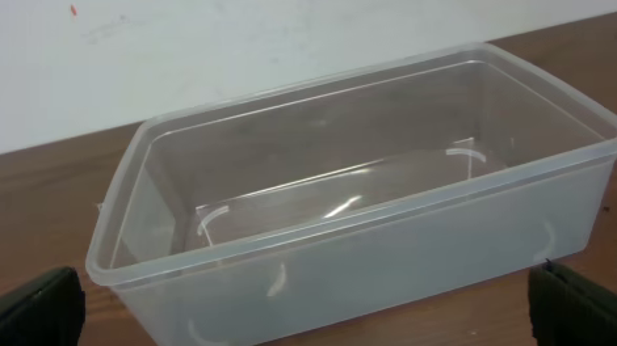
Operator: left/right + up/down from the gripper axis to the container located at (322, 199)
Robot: Move the gripper 1 millimetre to the left and 153 millimetres down.
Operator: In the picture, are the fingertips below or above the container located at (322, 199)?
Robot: In the picture, the fingertips are below the container located at (322, 199).
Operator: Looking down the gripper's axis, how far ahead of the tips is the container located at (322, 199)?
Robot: About 254 millimetres along the axis.
